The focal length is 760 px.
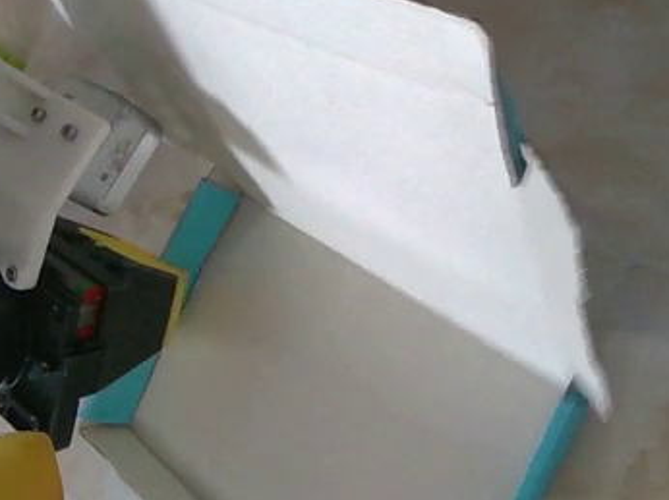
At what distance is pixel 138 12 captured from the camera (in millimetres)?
241

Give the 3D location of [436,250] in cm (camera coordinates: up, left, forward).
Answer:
(0.0, -3.4, 25.2)

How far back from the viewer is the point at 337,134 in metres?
0.222

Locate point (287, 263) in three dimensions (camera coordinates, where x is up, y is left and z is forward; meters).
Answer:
(-0.006, 0.022, 0.357)

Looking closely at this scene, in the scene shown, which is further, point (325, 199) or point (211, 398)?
point (211, 398)

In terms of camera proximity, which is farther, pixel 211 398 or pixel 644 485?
pixel 211 398

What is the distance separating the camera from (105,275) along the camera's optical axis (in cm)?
29.2

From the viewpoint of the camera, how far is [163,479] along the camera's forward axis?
1.208 ft

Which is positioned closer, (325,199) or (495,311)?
(495,311)

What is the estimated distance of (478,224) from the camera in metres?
0.211

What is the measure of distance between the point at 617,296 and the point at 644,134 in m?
0.063

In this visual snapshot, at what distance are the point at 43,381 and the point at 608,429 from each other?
0.203m

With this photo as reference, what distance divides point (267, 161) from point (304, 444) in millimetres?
124

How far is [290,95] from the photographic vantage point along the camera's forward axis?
0.724 ft

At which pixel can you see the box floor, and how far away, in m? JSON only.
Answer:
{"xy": [335, 388], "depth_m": 0.329}

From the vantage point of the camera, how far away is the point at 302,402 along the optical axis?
0.336 m

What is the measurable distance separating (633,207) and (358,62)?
0.150 m

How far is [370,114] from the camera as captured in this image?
19.6 centimetres
